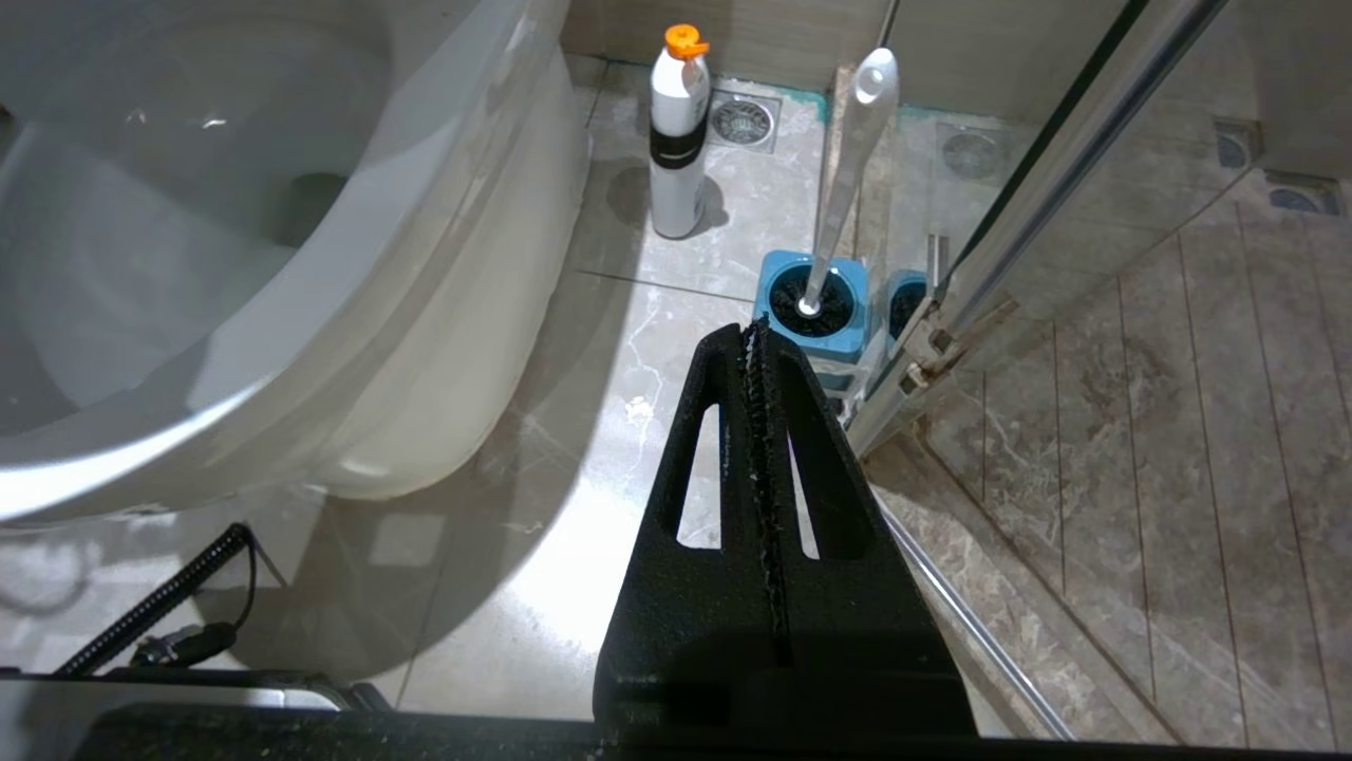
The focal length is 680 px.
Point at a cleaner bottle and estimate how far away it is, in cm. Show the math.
Pixel: (677, 132)
Opposite edges: (650, 130), (707, 131)
Apparent span = sqrt((707 - 650)^2 + (131 - 130)^2) = 57 px
Physical span: about 6.2 cm
Distance from the camera = focal length * physical span / apparent span = 680 * 6.2 / 57 = 74.0 cm
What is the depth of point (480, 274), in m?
0.641
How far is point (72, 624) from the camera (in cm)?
66.4
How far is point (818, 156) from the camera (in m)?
0.906
